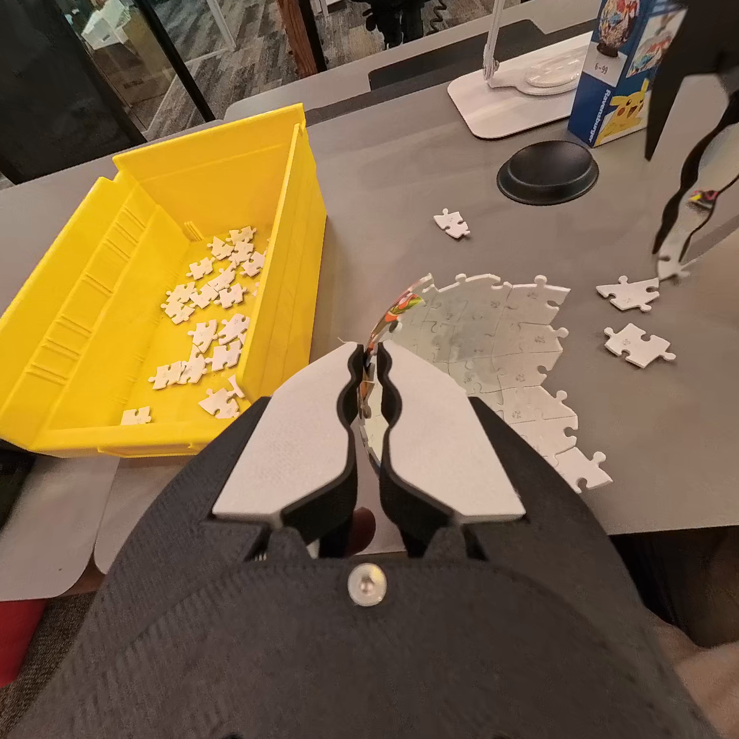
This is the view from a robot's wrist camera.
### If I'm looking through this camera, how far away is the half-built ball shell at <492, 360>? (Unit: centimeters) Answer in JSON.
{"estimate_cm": 18.4}

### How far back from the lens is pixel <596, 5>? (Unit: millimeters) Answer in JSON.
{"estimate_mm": 447}

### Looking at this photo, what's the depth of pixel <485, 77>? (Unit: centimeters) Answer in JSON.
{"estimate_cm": 39.8}

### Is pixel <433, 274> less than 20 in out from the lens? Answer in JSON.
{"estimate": true}

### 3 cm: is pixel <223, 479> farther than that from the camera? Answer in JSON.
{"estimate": true}

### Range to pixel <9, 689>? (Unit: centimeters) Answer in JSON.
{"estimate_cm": 84.4}

